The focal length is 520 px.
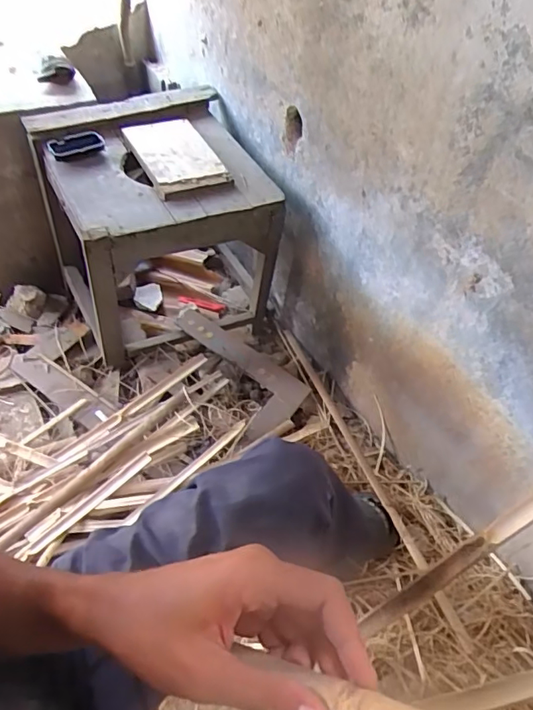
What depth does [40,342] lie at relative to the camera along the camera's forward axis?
127.0cm

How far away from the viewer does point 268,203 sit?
3.447ft

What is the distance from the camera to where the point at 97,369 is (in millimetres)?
1247

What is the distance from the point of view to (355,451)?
1153mm

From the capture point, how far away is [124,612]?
28.5cm

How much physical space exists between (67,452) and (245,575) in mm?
879

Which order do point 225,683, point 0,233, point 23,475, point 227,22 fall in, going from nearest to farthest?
1. point 225,683
2. point 23,475
3. point 227,22
4. point 0,233

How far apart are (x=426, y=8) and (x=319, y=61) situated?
0.243m

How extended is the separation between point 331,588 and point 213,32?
4.107ft

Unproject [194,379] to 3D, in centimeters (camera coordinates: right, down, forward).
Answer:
(-17.1, 5.7, 124.0)

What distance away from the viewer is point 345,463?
113.8cm

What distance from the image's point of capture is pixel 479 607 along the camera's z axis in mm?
925

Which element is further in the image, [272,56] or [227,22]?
[227,22]

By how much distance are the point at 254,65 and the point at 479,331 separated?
0.763m

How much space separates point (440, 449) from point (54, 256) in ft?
3.350

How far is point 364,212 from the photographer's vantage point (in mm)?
956

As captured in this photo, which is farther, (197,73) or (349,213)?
(197,73)

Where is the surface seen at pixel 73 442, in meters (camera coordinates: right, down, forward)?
(-0.404, 0.183, 1.095)

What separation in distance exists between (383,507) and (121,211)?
29.96 inches

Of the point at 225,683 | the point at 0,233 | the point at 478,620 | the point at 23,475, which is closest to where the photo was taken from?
the point at 225,683

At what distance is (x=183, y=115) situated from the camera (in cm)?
121.6

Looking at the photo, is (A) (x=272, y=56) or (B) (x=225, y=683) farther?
(A) (x=272, y=56)

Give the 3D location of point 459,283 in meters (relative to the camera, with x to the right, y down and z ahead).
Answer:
(0.303, -0.112, 0.823)
